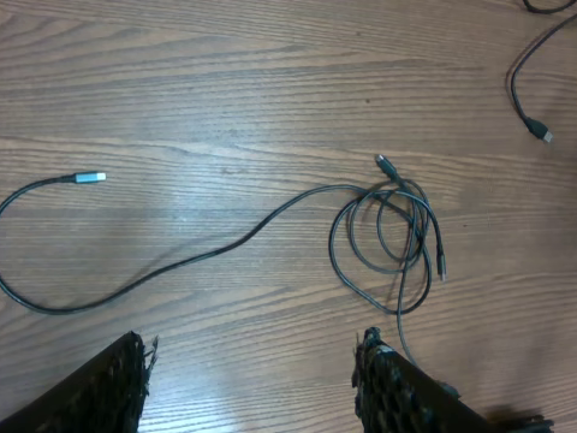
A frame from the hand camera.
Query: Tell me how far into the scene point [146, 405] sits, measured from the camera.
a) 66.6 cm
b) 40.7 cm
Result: b) 40.7 cm
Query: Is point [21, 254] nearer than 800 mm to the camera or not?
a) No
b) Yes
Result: b) Yes
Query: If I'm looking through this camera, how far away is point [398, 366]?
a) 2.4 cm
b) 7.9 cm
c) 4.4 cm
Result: b) 7.9 cm
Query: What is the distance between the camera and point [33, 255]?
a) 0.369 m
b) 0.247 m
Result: a) 0.369 m
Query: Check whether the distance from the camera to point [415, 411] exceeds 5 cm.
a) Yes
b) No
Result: a) Yes
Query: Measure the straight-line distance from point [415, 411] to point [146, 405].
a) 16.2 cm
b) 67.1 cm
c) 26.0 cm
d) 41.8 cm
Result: d) 41.8 cm
